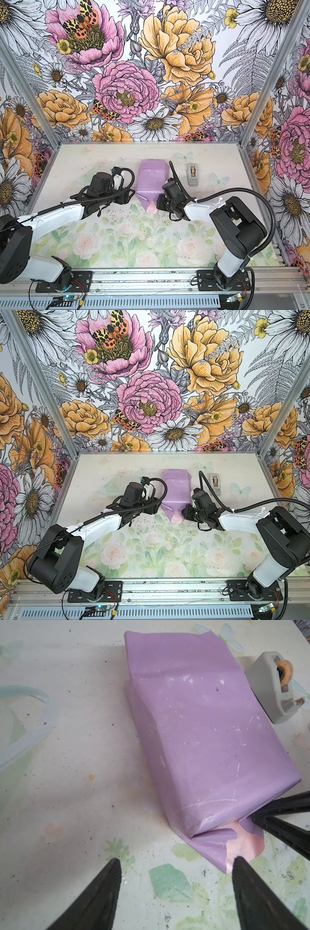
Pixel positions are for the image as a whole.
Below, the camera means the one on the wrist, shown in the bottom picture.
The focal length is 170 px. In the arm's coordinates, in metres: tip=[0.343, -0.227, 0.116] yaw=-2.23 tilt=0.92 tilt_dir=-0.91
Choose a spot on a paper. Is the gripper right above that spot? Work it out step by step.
Paper: at (204, 741)
Spot straight below the gripper: (146, 861)
Offset right in the picture ≈ 0.034 m
Offset up in the picture ≈ 0.095 m
Picture right, in the arm's axes = (cos(yaw), sin(yaw)) = (cos(-2.23), sin(-2.23)) = (-0.612, -0.790)
Picture up, in the arm's axes = (-sin(yaw), cos(yaw)) = (0.790, -0.612)
Move = offset right * picture right + offset up * picture up = 0.034 * (-0.612, -0.790) + 0.095 * (0.790, -0.612) = (0.054, -0.085) m
New position = tip + move = (0.343, -0.227) + (0.054, -0.085) = (0.397, -0.312) m
Distance to move = sqrt(0.054^2 + (-0.085)^2) = 0.101 m
Lined up (within 0.02 m)? 0.101 >= 0.02, so no
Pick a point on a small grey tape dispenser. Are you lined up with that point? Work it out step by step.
Small grey tape dispenser: at (274, 690)
Spot straight below the gripper: (146, 861)
Offset right in the picture ≈ 0.205 m
Offset up in the picture ≈ 0.253 m
Picture right, in the arm's axes = (cos(yaw), sin(yaw)) = (cos(-2.23), sin(-2.23)) = (-0.612, -0.790)
Picture up, in the arm's axes = (-sin(yaw), cos(yaw)) = (0.790, -0.612)
Move = offset right * picture right + offset up * picture up = 0.205 * (-0.612, -0.790) + 0.253 * (0.790, -0.612) = (0.074, -0.317) m
New position = tip + move = (0.343, -0.227) + (0.074, -0.317) = (0.417, -0.544) m
Distance to move = sqrt(0.074^2 + (-0.317)^2) = 0.326 m
Lined up (within 0.02 m)? 0.326 >= 0.02, so no
